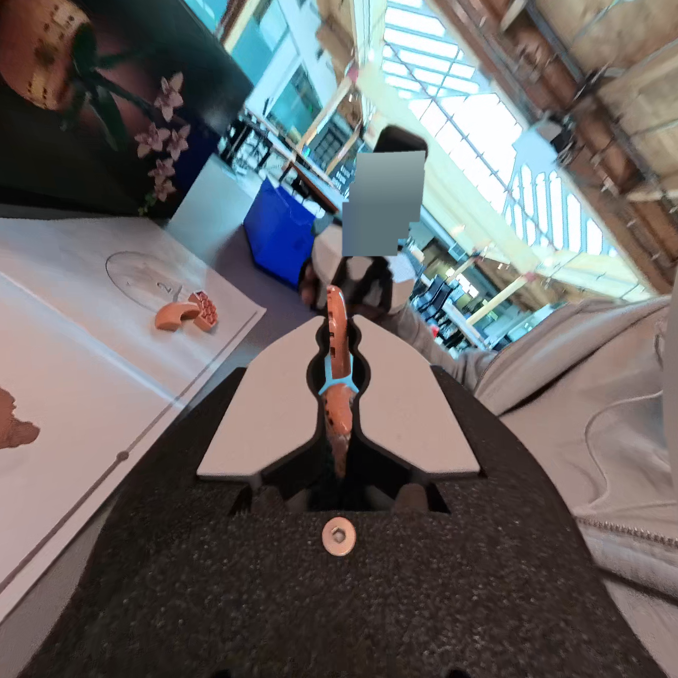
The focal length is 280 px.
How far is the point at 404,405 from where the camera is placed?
0.262 ft

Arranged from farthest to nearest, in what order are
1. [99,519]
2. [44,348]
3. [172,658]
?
[44,348] → [99,519] → [172,658]

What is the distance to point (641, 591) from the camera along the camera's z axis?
0.160m

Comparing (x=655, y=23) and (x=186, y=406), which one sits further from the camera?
(x=655, y=23)

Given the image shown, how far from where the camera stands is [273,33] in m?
4.649

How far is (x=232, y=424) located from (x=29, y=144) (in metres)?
0.270

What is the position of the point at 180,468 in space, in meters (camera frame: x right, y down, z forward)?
(-0.036, 0.030, 0.065)

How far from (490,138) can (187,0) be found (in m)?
4.672

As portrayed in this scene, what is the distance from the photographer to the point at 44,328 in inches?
6.50

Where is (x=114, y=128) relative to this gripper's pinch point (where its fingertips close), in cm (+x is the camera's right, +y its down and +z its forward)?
(-18.2, -16.1, 8.6)

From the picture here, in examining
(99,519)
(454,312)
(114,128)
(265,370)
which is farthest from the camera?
(454,312)

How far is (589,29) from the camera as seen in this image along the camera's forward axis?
257.0cm

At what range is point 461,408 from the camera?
0.079m

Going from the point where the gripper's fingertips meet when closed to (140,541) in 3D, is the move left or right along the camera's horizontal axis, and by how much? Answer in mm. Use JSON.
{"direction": "left", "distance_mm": 37}

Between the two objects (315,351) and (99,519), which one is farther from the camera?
(99,519)

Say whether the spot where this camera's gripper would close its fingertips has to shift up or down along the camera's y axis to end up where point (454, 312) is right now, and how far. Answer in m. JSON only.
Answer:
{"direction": "up", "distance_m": 0.360}

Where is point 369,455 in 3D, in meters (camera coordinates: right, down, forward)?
(0.007, 0.029, 0.070)

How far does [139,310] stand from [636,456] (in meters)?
0.394

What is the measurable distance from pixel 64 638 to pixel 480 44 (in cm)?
477.9

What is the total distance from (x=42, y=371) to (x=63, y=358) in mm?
13

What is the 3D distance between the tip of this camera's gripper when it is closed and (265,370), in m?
0.059

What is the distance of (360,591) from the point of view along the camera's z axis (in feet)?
0.142

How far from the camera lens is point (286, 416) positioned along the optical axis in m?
0.077

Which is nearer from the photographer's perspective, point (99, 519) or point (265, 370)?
point (265, 370)

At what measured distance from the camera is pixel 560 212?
476.1 centimetres

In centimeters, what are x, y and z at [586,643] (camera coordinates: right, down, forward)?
(3.3, 4.1, 3.8)

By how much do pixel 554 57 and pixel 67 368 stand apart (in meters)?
4.628
